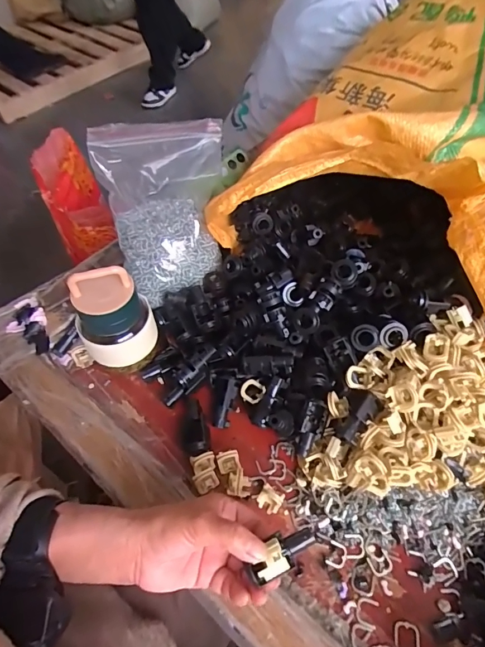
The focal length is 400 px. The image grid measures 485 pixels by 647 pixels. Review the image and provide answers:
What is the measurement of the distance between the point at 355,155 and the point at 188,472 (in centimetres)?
35.9

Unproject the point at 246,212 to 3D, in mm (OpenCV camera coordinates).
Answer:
(5, -146, 519)

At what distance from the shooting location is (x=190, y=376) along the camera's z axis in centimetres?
41.4

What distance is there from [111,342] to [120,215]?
0.165 metres

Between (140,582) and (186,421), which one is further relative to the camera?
(186,421)

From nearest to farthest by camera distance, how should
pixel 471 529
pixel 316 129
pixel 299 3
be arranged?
pixel 471 529, pixel 316 129, pixel 299 3

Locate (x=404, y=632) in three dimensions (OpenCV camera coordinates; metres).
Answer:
(0.128, 0.245, 0.316)

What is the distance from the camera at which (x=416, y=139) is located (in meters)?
0.386

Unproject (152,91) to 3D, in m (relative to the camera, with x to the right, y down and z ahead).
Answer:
(-0.530, -1.359, 2.305)

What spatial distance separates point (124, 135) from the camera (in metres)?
0.413

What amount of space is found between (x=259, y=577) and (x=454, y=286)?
1.104 ft

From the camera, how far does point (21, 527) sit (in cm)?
28.9

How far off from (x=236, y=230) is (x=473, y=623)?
45.7cm

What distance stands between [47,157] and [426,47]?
68.7 centimetres

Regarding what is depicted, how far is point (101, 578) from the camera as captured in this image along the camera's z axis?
291 mm

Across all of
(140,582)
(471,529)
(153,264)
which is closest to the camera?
(140,582)

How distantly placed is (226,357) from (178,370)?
5.4 cm

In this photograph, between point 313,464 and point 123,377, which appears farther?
point 123,377

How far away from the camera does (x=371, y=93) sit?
0.551m

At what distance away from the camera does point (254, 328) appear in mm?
435

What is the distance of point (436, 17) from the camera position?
1.869 feet

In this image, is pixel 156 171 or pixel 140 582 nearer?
pixel 140 582

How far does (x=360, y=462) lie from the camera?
1.142 feet
